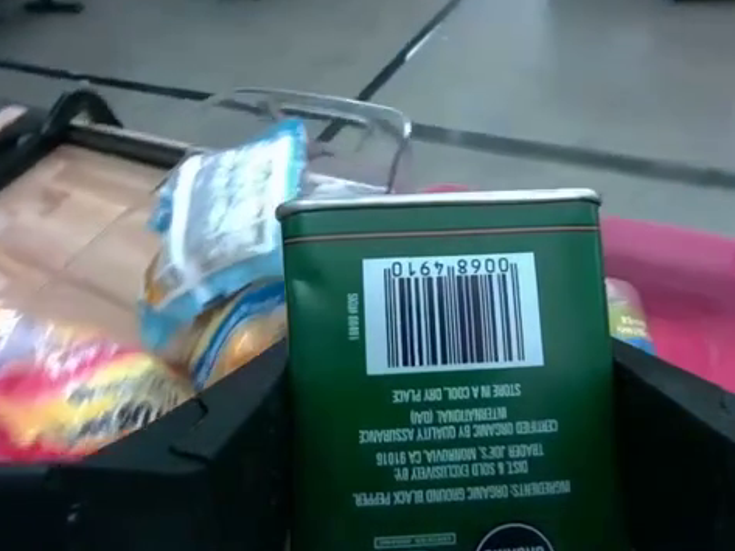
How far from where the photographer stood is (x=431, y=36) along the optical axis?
93.48 inches

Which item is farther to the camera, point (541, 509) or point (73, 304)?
point (73, 304)

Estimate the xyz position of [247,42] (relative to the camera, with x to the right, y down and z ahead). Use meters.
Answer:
(-0.638, -1.254, 2.772)

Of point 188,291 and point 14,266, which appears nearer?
point 188,291

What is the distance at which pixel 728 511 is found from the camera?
0.192 feet

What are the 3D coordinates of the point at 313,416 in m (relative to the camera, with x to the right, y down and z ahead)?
(-0.008, 0.022, 0.080)

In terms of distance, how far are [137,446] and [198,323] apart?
234mm

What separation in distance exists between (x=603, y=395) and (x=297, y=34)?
294.0 cm

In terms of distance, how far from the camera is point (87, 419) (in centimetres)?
22.9

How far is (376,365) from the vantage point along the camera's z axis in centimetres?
8.1

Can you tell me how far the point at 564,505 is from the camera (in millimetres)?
77

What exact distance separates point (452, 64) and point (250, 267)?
2.16 m

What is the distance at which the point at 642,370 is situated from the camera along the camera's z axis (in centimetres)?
7.9

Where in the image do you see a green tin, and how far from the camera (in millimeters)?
(442, 368), 80 millimeters

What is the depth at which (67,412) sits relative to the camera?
0.23 m

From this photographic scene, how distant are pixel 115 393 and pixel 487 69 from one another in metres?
2.16

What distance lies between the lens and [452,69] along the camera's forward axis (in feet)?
7.07

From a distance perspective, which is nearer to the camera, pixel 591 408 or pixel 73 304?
pixel 591 408
